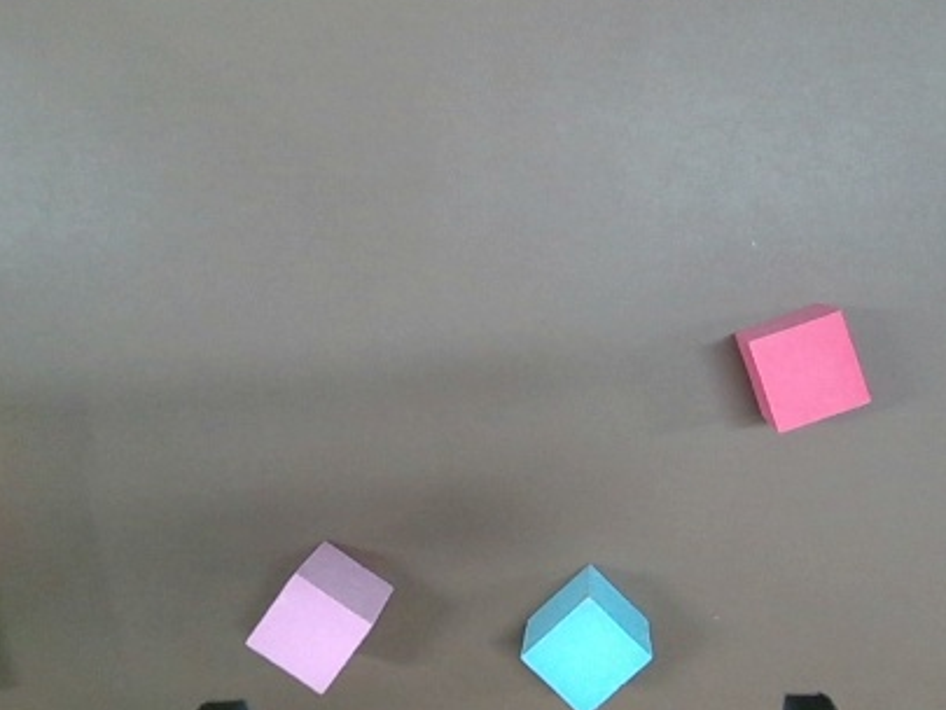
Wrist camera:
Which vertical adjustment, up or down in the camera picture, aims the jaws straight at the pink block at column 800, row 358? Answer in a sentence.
Shift up, then it points at the pink block at column 800, row 358.
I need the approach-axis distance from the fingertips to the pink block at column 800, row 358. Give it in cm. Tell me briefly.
38.3 centimetres from the fingertips.
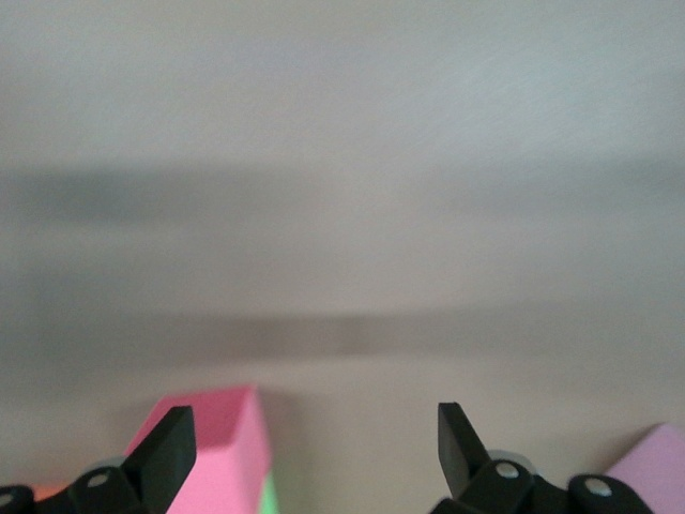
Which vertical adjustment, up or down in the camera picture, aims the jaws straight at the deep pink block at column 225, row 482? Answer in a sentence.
Shift down, then it points at the deep pink block at column 225, row 482.
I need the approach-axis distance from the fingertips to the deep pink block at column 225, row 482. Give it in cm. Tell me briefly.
3.9 centimetres from the fingertips.
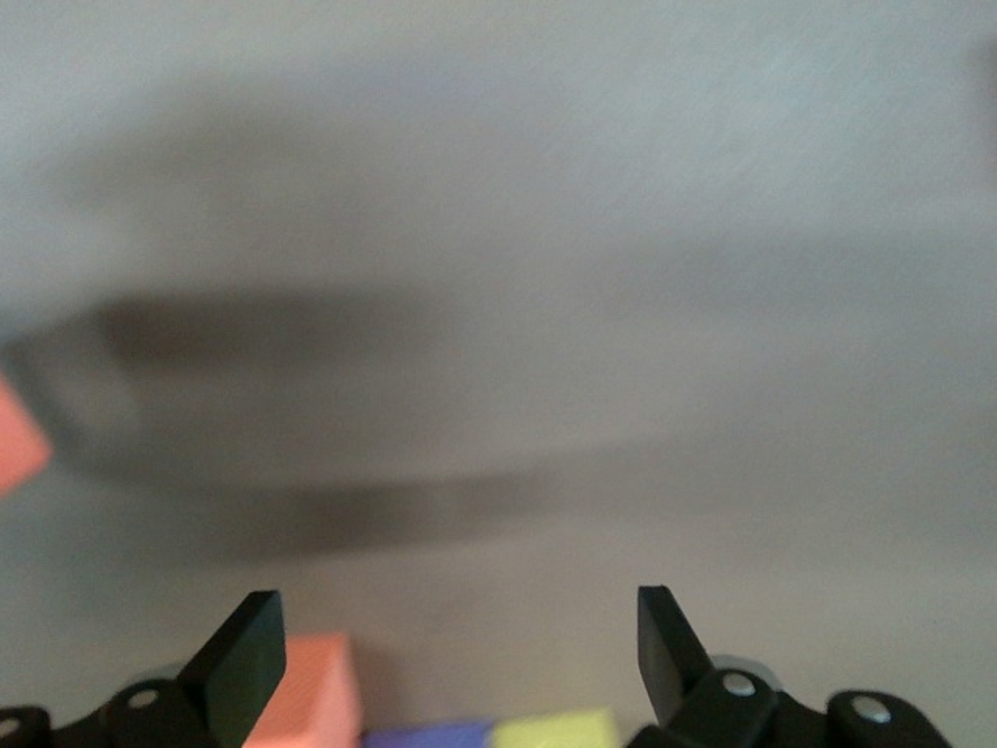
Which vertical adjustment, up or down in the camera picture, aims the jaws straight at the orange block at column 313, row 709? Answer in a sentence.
Shift down, then it points at the orange block at column 313, row 709.
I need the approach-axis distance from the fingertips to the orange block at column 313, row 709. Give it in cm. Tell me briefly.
7.1 centimetres from the fingertips.
